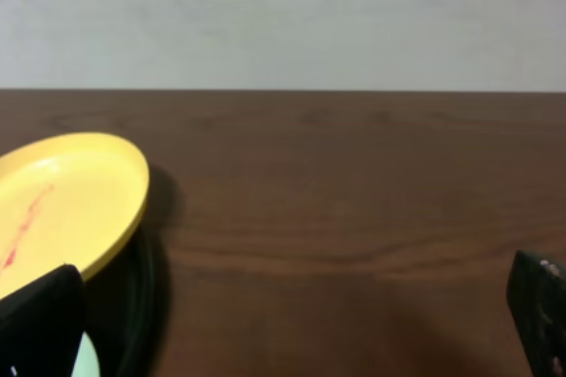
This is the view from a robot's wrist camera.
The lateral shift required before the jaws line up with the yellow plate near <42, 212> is 202 millimetres left.
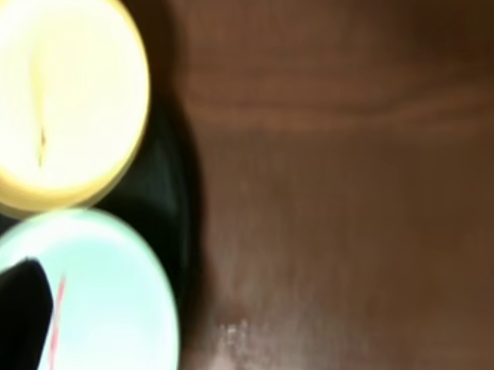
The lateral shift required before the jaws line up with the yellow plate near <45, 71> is 184 millimetres left.
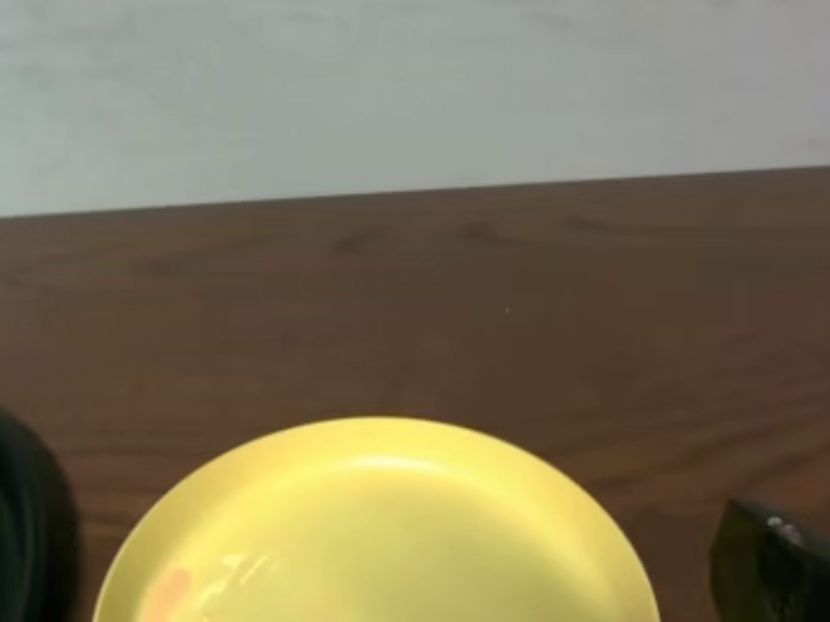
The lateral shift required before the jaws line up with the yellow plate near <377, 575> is 25 millimetres right.
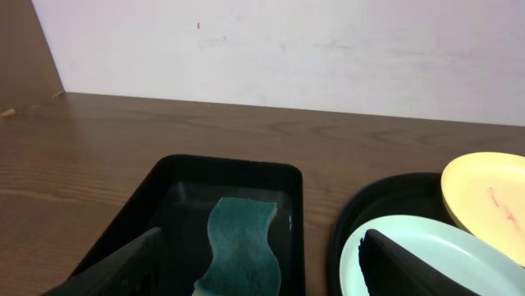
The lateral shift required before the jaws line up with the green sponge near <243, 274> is 18 millimetres left.
